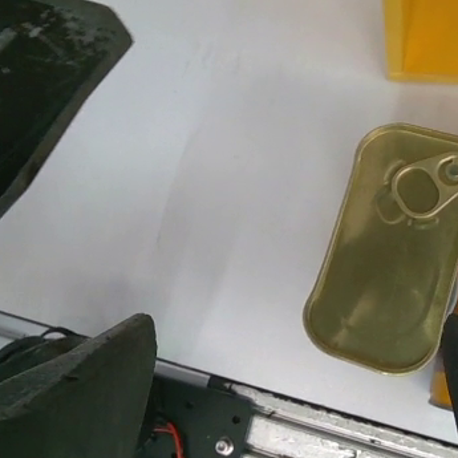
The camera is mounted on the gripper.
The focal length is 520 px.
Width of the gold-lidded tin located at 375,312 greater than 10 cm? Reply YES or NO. NO
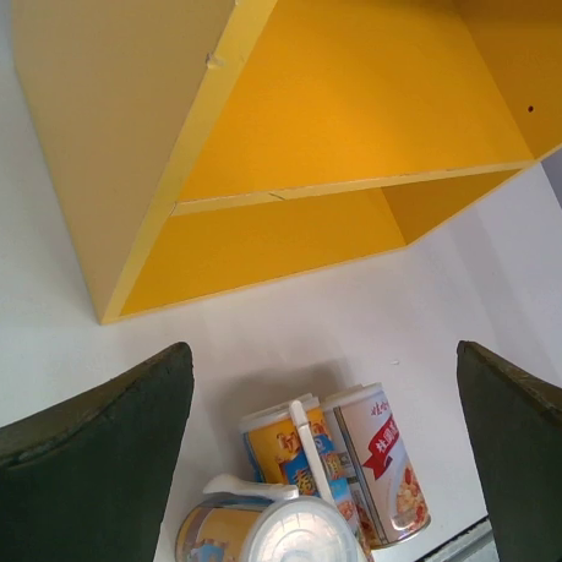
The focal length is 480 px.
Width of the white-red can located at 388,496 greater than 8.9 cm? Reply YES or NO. NO
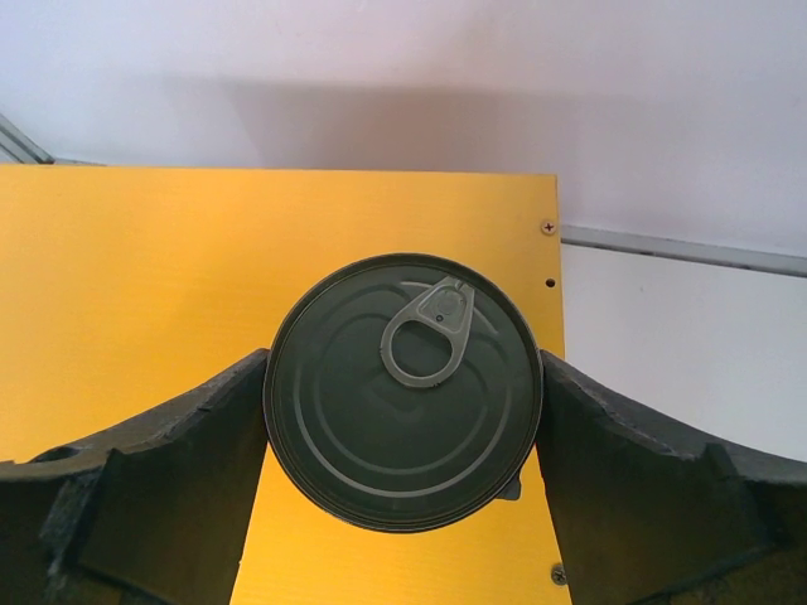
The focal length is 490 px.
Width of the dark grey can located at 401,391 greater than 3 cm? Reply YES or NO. YES
